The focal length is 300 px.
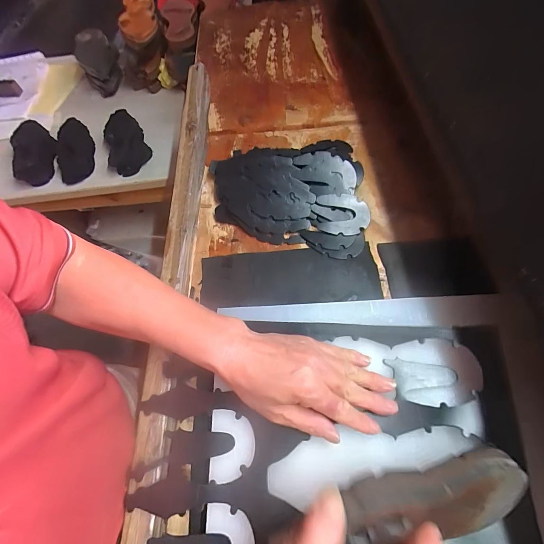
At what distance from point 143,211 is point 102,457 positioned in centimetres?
122.8

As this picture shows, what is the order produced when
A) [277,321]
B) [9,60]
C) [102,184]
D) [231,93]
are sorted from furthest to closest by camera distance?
[9,60] → [102,184] → [231,93] → [277,321]

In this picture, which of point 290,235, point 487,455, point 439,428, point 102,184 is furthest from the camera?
point 102,184

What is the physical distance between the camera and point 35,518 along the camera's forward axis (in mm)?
191

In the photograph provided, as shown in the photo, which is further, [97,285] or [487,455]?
[97,285]

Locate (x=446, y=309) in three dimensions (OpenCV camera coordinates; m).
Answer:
(0.204, 0.043, 0.356)

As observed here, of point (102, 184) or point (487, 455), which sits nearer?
point (487, 455)

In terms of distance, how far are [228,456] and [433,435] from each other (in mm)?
199

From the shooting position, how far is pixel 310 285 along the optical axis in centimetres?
39.9

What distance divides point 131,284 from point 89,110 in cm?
99.9

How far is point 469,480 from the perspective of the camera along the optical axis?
0.732 feet

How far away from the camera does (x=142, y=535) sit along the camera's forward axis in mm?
284

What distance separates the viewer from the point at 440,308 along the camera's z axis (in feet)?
1.174

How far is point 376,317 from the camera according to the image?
359 mm

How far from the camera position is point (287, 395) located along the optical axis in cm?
27.6

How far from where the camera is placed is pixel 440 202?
20.70 inches

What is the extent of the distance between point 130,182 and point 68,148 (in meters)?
0.208

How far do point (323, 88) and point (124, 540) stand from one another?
2.419 ft

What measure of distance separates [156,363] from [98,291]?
0.108m

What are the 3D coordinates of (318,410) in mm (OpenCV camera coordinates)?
(43, 130, 286)

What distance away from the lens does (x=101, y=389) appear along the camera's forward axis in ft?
1.004

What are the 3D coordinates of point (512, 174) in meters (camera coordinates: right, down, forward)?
(0.389, -0.157, 0.494)

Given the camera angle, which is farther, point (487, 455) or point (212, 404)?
point (212, 404)
